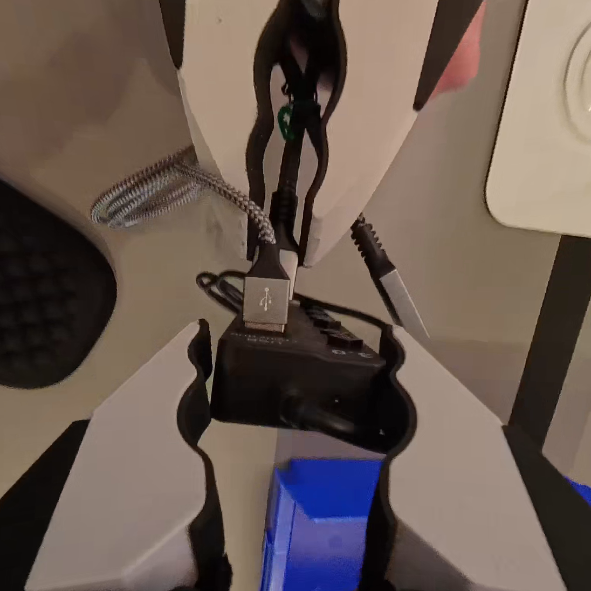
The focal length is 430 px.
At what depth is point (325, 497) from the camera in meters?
0.303

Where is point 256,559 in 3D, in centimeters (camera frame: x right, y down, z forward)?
(-3.8, 25.9, 38.4)

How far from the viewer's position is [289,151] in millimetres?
162

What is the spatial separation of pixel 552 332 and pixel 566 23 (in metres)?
0.236

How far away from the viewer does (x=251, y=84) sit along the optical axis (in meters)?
0.136

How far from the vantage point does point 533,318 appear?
394 mm

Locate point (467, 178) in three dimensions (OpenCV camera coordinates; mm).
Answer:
(135, -87, 362)

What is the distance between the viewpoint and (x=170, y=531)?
0.207ft

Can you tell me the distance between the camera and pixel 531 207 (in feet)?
1.220

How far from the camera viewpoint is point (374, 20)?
0.429ft

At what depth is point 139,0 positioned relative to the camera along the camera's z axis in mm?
307

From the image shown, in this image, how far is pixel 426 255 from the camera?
36.7 cm

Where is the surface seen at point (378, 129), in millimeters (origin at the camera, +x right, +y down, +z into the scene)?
(24, -46, 136)

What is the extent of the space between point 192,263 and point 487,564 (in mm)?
302
